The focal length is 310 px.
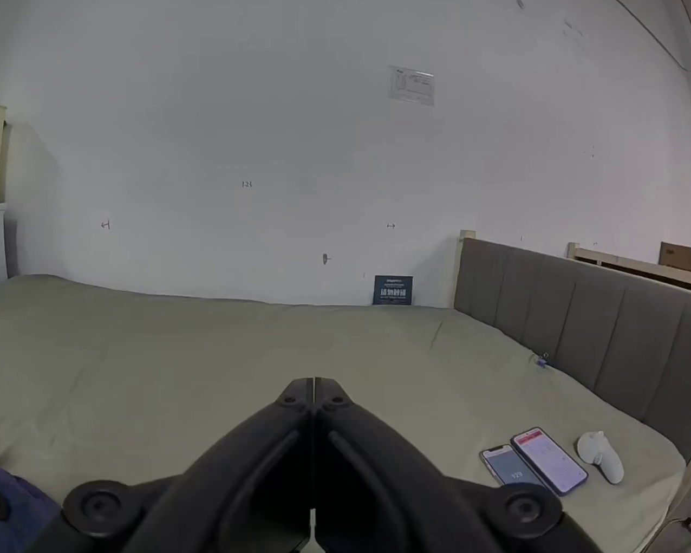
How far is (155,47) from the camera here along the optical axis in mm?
899

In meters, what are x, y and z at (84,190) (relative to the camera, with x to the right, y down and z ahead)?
(-1.137, -0.352, 0.983)

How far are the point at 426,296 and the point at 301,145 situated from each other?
2.816 feet

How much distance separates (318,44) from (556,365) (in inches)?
56.64

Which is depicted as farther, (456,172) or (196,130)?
(456,172)

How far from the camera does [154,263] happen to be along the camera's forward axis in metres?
1.121

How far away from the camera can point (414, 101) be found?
1.191 m

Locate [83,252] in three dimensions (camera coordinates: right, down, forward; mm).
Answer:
(-1167, -79, 1038)

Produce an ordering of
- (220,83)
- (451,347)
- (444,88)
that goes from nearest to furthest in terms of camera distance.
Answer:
(451,347) → (220,83) → (444,88)

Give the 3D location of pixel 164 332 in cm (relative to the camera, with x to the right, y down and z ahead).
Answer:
(-51.3, 17.2, 77.4)

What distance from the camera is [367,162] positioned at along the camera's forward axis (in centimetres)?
121.2

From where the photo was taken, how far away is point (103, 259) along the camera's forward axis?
106.7 centimetres

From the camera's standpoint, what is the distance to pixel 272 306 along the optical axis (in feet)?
3.803

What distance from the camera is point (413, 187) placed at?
1.274 meters

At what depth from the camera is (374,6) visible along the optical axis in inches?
41.24

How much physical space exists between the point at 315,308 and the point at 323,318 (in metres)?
0.109

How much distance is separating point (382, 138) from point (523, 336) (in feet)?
3.037

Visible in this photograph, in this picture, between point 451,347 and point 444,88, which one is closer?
point 451,347

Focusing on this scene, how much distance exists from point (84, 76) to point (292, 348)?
1504 millimetres

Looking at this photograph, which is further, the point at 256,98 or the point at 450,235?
the point at 450,235

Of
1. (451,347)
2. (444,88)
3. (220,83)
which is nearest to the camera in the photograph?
(451,347)

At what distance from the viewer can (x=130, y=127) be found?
0.970 m

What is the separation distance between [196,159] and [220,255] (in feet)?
1.327
